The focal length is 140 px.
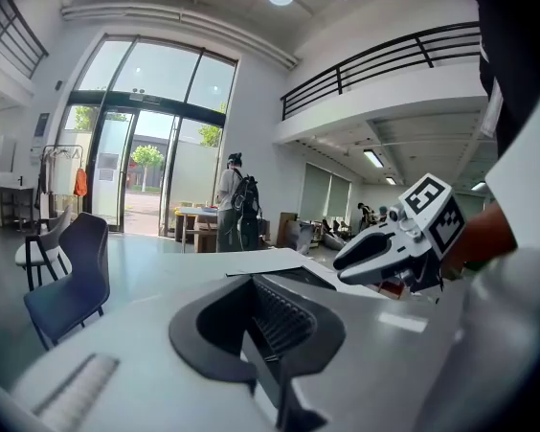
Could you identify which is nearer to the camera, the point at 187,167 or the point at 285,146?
the point at 187,167

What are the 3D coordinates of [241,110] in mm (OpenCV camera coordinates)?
(-564, -2286, 2632)

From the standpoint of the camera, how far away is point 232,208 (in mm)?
1593

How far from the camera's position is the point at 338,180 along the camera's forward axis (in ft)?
17.215

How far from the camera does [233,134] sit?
2.651m

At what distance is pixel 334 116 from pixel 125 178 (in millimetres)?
3815

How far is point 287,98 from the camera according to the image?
3014mm

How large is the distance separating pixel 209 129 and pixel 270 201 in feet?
7.076

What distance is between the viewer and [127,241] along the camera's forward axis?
178.2 cm

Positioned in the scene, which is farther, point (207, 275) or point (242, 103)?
point (242, 103)

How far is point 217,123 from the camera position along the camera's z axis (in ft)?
8.481

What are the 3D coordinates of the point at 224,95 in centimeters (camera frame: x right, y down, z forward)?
(-96.5, -273.8, 253.8)

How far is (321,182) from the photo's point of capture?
4650 mm

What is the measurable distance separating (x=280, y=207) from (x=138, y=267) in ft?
10.315

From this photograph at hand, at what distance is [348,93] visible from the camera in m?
1.653

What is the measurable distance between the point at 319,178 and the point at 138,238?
16.522 feet

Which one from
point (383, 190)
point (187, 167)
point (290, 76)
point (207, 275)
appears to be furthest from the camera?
point (383, 190)

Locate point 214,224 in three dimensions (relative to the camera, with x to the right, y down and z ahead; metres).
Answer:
(-0.840, 0.140, 2.114)

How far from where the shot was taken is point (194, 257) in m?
0.521

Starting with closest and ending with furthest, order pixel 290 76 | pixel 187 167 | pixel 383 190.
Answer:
1. pixel 187 167
2. pixel 290 76
3. pixel 383 190

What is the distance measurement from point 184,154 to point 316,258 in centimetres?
375.9

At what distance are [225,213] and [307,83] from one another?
10.484 feet

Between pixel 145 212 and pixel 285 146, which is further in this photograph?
pixel 285 146
